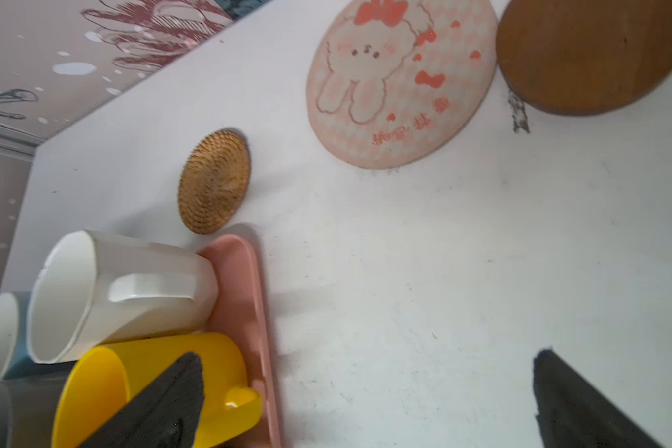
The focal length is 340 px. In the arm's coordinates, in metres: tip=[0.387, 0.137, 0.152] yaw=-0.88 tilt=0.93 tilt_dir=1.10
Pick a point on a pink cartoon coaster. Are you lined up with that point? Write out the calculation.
Pink cartoon coaster: pixel (400, 66)
Going straight down, the gripper lands at: (467, 335)
Gap right in the image ~ -0.034 m
Gap up in the image ~ 0.198 m
Image right, in the arm's axes = (cos(yaw), sin(yaw)) = (cos(-0.88), sin(-0.88)) = (0.637, -0.771)
Image up, in the arm's axes = (-sin(yaw), cos(yaw)) = (0.771, 0.637)
Move = gap right * image right + gap up * image up = -0.034 * (0.637, -0.771) + 0.198 * (0.771, 0.637) = (0.131, 0.152) m
New position = tip + move = (0.387, 0.137) + (0.131, 0.152) = (0.518, 0.289) m
Length of the move = sqrt(0.131**2 + 0.152**2) = 0.201 m
Lined up (within 0.02 m)? 0.201 >= 0.02, so no
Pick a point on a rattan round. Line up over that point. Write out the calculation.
Rattan round: pixel (213, 182)
Going straight down, the gripper lands at: (467, 335)
Gap right in the image ~ -0.252 m
Gap up in the image ~ 0.137 m
Image right, in the arm's axes = (cos(yaw), sin(yaw)) = (cos(-0.88), sin(-0.88)) = (0.637, -0.771)
Image up, in the arm's axes = (-sin(yaw), cos(yaw)) = (0.771, 0.637)
Move = gap right * image right + gap up * image up = -0.252 * (0.637, -0.771) + 0.137 * (0.771, 0.637) = (-0.055, 0.282) m
New position = tip + move = (0.387, 0.137) + (-0.055, 0.282) = (0.332, 0.419) m
Length of the move = sqrt((-0.055)**2 + 0.282**2) = 0.287 m
Lined up already (within 0.02 m)? 0.287 >= 0.02, so no
